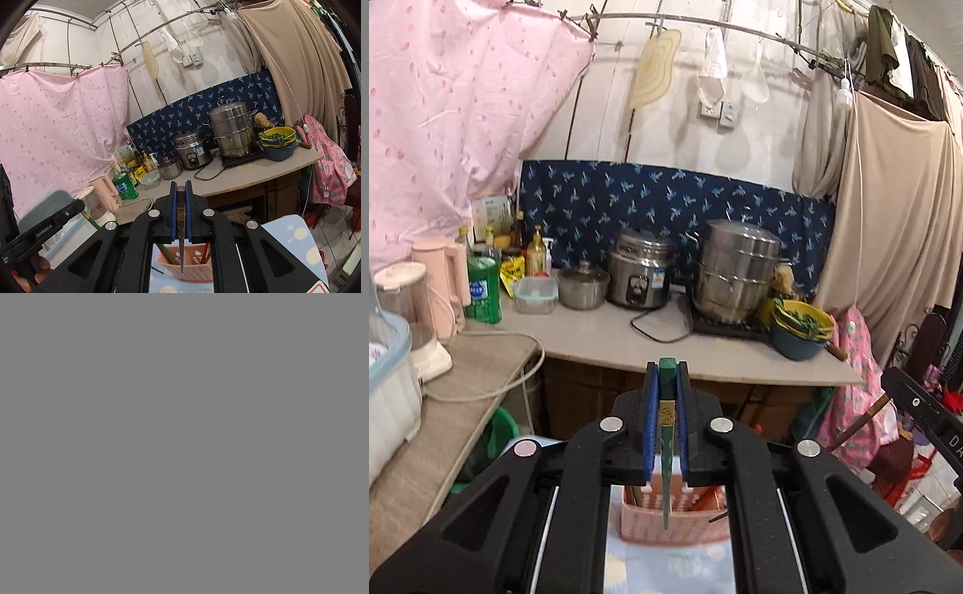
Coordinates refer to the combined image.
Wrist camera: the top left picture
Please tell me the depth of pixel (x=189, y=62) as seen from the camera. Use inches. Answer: 42.7 in
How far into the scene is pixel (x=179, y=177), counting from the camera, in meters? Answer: 1.011 m
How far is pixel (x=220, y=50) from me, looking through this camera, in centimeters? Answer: 101.5 cm
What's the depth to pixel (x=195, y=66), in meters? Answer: 1.120 m
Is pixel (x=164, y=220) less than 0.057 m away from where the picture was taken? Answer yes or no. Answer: no
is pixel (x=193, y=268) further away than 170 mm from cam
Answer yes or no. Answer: yes
